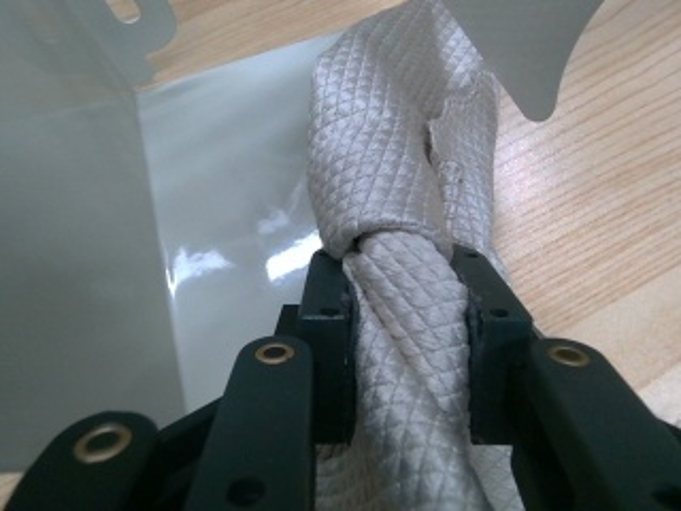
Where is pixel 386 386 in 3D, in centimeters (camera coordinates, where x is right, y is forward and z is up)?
(0.7, 7.3, -2.1)

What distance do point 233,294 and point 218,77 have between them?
72 mm

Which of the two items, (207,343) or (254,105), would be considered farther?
(254,105)

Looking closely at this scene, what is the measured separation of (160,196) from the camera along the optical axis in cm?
13.4

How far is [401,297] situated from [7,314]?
11.1 cm

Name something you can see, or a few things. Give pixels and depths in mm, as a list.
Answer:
- cloth (399, 309): 80 mm

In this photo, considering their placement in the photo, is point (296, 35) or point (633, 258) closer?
point (633, 258)

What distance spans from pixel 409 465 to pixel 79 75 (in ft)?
0.505

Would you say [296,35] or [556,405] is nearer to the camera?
[556,405]

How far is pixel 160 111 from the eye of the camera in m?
0.144

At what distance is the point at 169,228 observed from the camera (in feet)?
0.428

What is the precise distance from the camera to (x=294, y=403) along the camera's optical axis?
6.0cm

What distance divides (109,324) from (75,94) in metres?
0.078

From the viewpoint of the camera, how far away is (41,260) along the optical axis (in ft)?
0.428

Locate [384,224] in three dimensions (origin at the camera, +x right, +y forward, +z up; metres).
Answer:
(0.008, 0.088, 0.006)

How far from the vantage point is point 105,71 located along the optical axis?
5.90 inches

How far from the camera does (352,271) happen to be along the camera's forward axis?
89 millimetres

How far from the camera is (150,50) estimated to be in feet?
0.457
